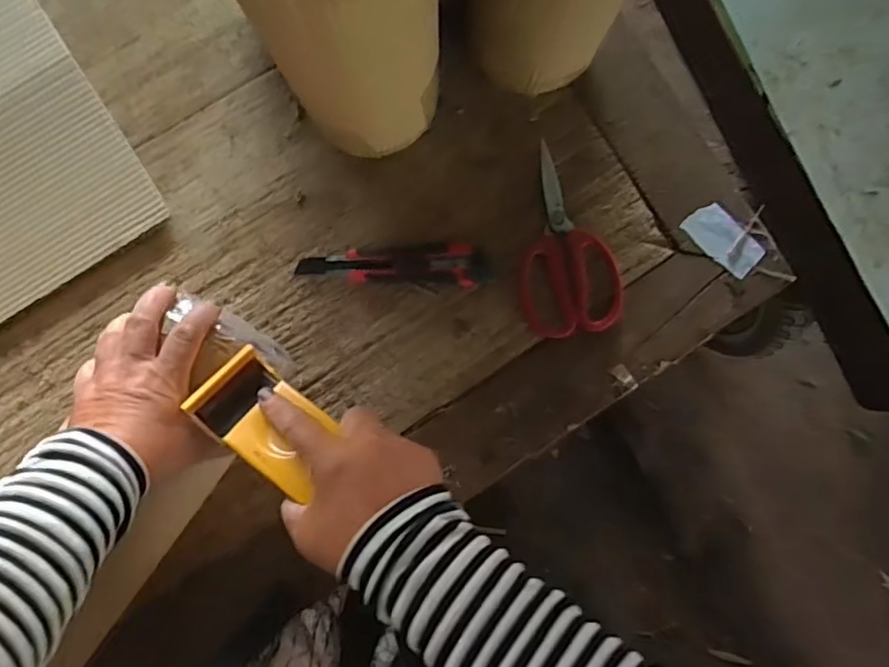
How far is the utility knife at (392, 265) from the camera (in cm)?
60.0
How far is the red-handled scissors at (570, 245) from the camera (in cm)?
60.9
